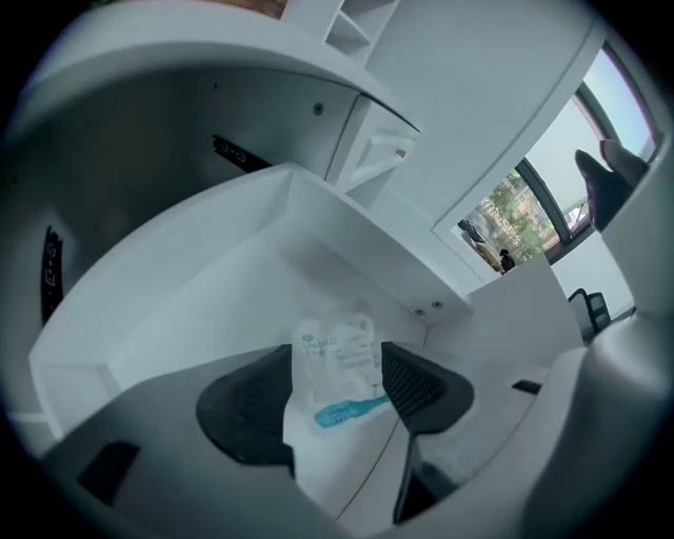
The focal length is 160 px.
[request] Next, the distance between the crumpled packet at pixel (335, 353) and the drawer at pixel (191, 285). Answer in cm. Use a full sentence.
[reply] A straight line from the crumpled packet at pixel (335, 353) to the drawer at pixel (191, 285) would be 17.7 cm long.
[request] Estimate the camera's range to the crumpled packet at pixel (335, 353). Answer in cm. Use a full sentence.
[reply] In this image, the depth of the crumpled packet at pixel (335, 353) is roughly 15.0 cm.
[request] Would you say the surface at (277, 231) lies more than 15 cm from where the camera is? Answer yes or no.
[reply] Yes
[request] What's the depth of the surface at (473, 219) in this frame, in cm? Use a full sentence.
[reply] The surface at (473, 219) sits 103.8 cm from the camera.
